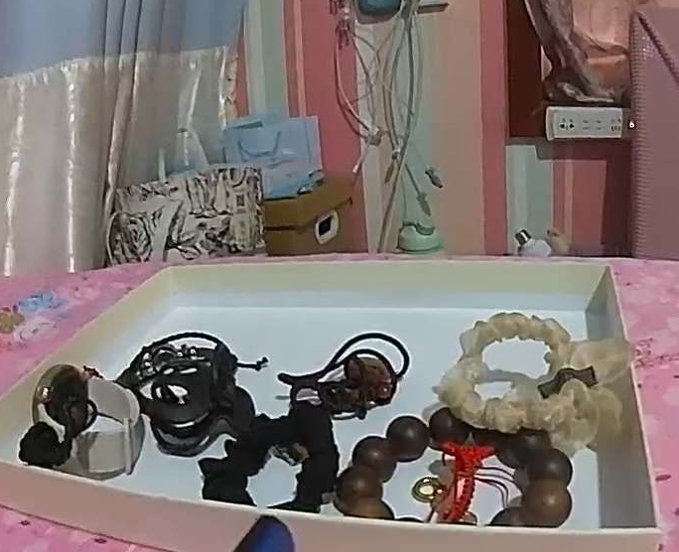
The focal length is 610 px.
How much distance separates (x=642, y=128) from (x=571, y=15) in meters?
0.252

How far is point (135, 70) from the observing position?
35.47 inches

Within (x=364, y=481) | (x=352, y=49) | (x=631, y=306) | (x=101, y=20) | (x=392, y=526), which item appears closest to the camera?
(x=392, y=526)

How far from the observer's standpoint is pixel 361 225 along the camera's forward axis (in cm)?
124.9

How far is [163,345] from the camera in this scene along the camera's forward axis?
1.199 feet

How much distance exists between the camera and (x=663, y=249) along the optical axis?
0.939 metres

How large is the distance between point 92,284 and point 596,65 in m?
0.928

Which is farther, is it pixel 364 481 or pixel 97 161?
pixel 97 161

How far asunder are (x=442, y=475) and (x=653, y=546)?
0.103 m

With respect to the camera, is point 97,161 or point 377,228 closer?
point 97,161

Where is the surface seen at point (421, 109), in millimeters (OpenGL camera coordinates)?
(144, 318, -1141)

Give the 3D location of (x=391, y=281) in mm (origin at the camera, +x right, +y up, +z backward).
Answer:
(35, -4, -409)

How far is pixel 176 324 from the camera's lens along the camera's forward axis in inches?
17.44

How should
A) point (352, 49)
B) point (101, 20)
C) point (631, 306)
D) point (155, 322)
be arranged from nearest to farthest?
point (631, 306), point (155, 322), point (101, 20), point (352, 49)

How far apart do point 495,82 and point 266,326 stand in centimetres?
84.2

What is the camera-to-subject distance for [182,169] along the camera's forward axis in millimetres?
1068

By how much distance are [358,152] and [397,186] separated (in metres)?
0.105

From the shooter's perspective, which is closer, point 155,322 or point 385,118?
point 155,322

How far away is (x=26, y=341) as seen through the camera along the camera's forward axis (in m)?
0.458

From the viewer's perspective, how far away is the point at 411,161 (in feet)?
3.845

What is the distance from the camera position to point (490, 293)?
38.9 cm

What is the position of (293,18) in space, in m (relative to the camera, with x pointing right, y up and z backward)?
(-0.117, 0.514, -1.165)

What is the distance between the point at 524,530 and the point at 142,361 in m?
0.259
